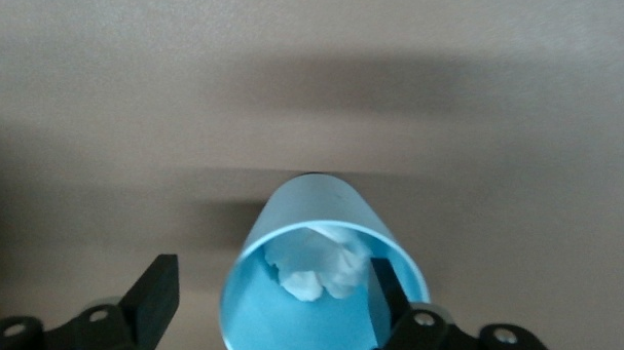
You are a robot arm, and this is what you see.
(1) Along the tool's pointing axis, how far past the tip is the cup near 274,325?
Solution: Around 0.6 inches.
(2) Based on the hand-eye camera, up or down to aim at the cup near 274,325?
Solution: Down.
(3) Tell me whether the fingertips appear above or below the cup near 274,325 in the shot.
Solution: Above.
